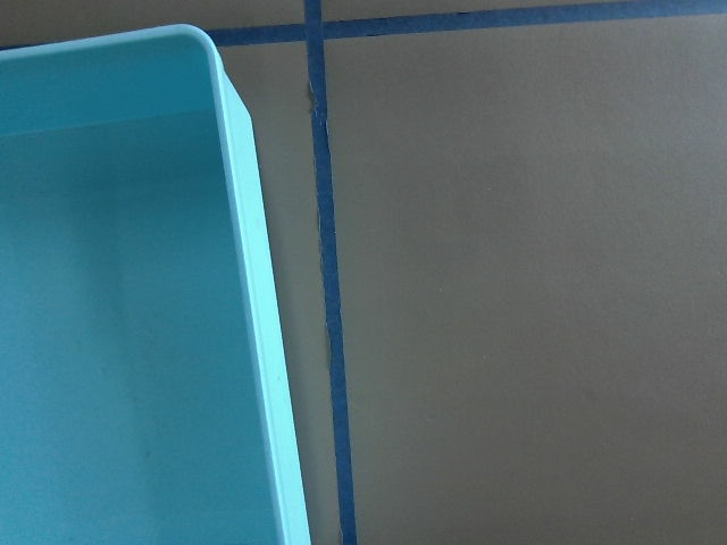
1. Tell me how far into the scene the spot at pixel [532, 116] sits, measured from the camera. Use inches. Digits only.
12.6
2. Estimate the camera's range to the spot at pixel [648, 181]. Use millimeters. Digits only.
322
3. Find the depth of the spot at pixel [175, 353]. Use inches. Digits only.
13.1
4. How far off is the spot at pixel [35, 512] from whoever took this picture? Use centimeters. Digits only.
34.3
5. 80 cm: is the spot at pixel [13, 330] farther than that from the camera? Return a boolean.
false
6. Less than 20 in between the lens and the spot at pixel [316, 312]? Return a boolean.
true
